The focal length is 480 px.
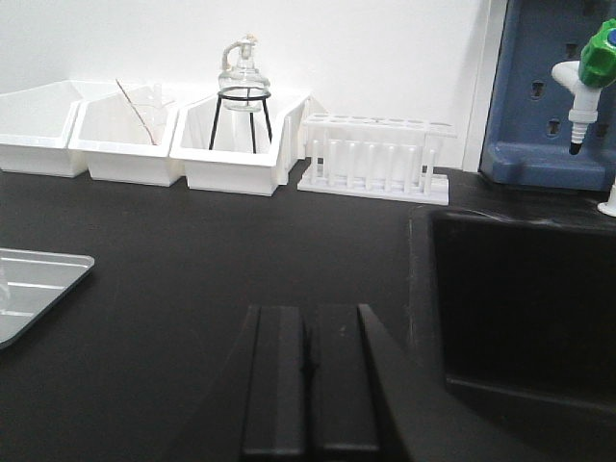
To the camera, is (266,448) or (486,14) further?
(486,14)

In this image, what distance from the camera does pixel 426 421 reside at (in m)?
0.073

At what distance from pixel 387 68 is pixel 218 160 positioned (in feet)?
1.100

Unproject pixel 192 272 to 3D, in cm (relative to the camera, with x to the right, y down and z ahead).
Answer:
(-12.1, 5.7, 49.6)

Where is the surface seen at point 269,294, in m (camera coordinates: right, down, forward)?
(-0.039, 0.074, 0.463)

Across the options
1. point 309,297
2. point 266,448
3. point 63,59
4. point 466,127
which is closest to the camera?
point 266,448

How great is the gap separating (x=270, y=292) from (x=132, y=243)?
19.0 cm

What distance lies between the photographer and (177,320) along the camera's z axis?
0.424 m

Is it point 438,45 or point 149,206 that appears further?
point 438,45

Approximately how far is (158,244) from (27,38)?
0.623m

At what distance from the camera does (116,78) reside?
89.8cm

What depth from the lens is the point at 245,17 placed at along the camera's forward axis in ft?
2.648

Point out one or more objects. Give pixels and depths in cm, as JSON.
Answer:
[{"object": "tray", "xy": [38, 283], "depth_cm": 45.8}, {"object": "black sink", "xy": [525, 299], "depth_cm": 65.2}]

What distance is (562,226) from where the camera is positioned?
615mm

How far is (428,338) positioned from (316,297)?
11.0 cm

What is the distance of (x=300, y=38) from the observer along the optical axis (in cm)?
80.3

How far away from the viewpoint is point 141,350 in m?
0.387

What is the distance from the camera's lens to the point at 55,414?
32.7 centimetres
